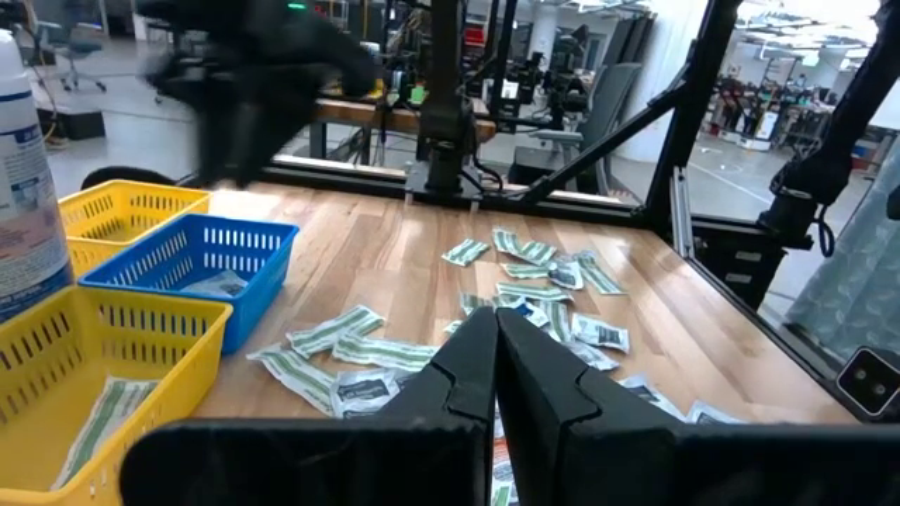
**Question:** how far is the pale green-and-white strip packet near column 360, row 321 away from the gripper tips
A) 23.9 inches B) 12.7 inches
**Answer:** B

**Question:** The blue bin near column 204, row 245 vs the yellow bin near column 94, row 335, closer to tool tip?
A) the blue bin B) the yellow bin
**Answer:** B

